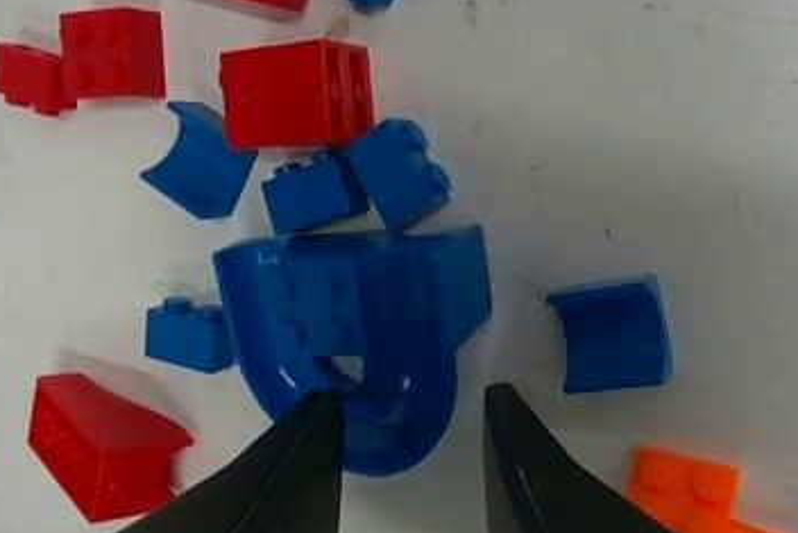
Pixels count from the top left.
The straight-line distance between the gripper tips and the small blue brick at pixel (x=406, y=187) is 36mm.
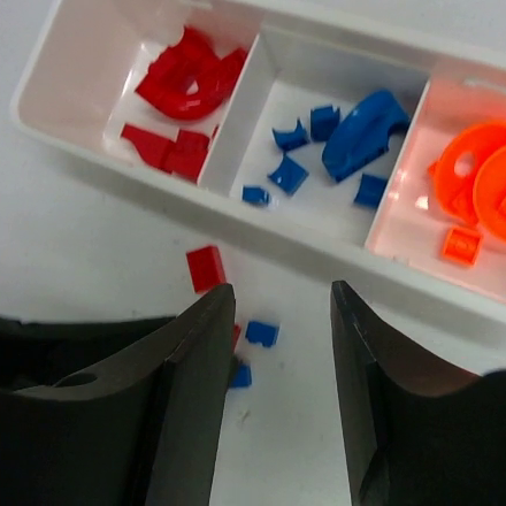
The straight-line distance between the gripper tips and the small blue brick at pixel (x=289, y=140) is 110mm.
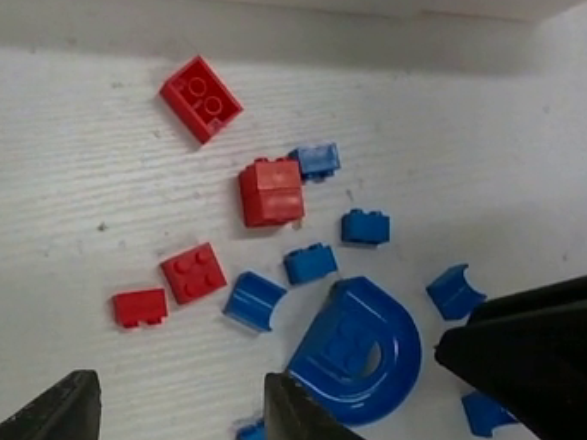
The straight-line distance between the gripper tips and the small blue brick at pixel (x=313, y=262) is 101mm.
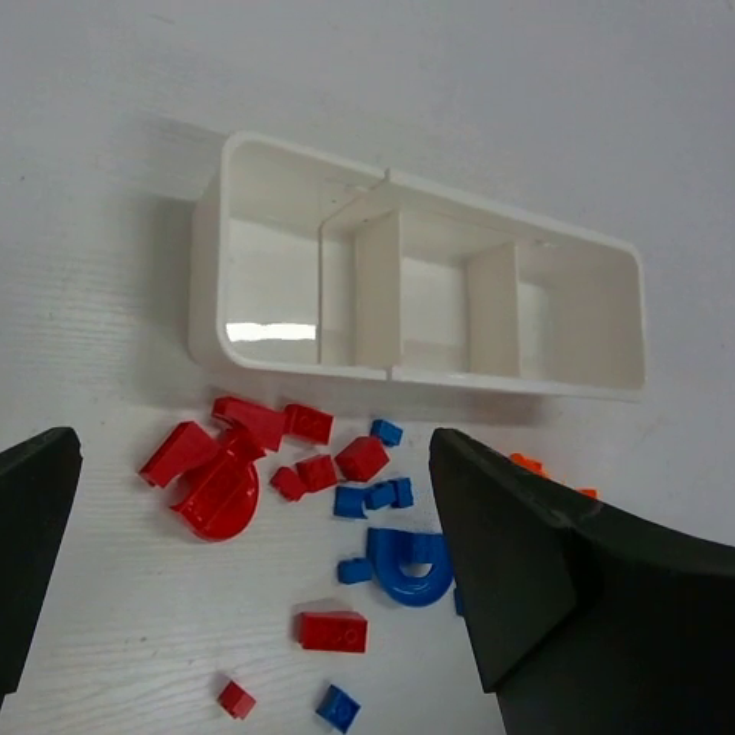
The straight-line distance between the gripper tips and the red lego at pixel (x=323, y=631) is 181mm.
